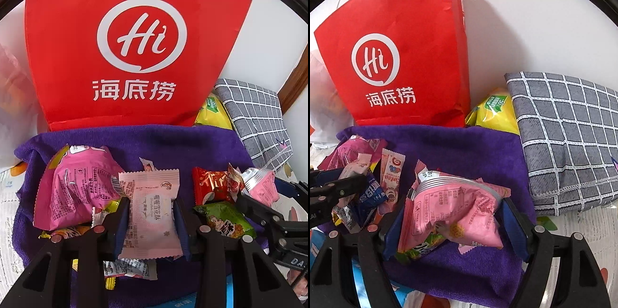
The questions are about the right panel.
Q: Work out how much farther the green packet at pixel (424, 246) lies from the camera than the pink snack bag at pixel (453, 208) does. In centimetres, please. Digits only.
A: 2.2
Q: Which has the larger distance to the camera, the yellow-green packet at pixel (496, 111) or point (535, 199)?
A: yellow-green packet at pixel (496, 111)
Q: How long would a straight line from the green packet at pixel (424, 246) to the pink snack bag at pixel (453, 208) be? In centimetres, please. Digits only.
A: 6.1
